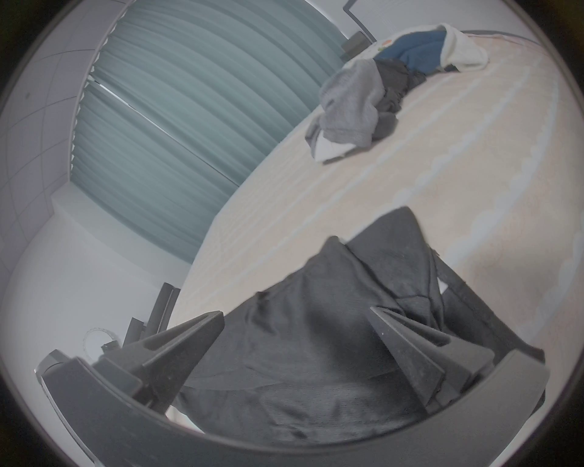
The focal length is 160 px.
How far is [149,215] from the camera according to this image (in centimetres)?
157.9

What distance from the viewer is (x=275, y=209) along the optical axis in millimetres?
369

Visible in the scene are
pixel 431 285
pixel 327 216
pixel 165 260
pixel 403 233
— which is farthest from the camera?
pixel 165 260

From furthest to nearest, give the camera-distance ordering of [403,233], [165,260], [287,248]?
[165,260] → [287,248] → [403,233]

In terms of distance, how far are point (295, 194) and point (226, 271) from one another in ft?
0.902

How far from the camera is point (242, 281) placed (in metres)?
0.296

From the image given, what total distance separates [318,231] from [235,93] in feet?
4.675

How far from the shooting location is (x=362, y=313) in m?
0.100

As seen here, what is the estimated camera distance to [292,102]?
1049mm

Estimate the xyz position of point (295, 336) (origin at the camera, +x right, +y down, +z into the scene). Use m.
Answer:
(0.003, 0.095, 0.129)

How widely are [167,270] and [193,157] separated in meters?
1.652

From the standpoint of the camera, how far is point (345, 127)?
8.07 inches

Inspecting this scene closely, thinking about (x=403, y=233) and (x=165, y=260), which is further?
(x=165, y=260)

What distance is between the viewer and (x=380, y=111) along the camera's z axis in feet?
0.648

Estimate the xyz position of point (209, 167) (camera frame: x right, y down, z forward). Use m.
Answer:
(-0.791, -0.638, 1.336)

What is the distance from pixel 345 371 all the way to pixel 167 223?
232.2 centimetres

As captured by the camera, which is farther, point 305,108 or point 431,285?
point 305,108

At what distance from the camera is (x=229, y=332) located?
0.219 meters

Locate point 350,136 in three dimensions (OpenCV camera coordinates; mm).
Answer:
(90, -149, 211)

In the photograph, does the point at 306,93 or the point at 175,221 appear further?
the point at 175,221

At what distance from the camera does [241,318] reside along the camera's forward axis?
215 millimetres

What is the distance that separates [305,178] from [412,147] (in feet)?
0.720

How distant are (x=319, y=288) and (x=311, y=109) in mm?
1444
